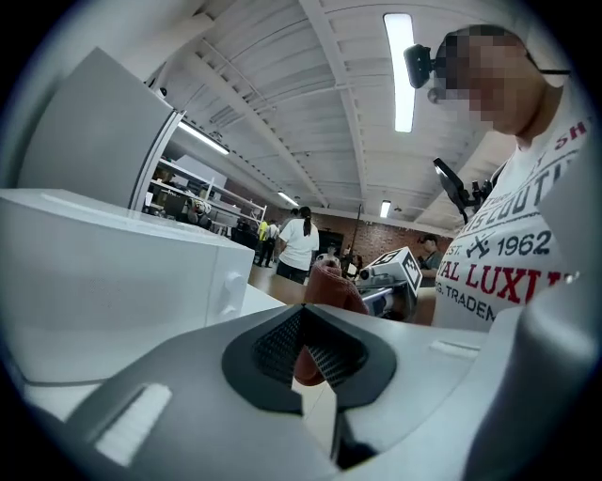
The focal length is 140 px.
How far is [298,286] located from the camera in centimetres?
106.5

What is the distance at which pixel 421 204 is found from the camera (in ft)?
10.578

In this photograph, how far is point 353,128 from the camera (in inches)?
64.28

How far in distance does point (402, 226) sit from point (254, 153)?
16.440 feet

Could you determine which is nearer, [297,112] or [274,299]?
[274,299]

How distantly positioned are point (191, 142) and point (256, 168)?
76.30 inches

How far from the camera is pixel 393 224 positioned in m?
4.343

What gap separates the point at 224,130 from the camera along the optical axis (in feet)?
7.748

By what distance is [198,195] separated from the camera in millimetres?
2747

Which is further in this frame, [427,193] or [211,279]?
[427,193]

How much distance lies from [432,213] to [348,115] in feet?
12.089

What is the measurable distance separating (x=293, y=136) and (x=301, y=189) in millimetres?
2324

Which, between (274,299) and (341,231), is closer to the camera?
(274,299)

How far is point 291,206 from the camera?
4969 mm

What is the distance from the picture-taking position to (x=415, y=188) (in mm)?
2699

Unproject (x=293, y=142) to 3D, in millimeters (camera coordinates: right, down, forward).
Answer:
(-179, -1893, 2512)

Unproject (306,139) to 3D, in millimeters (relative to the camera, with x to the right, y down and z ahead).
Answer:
(77, -1841, 2358)

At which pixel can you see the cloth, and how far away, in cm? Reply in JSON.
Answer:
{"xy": [329, 287], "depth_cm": 13.1}
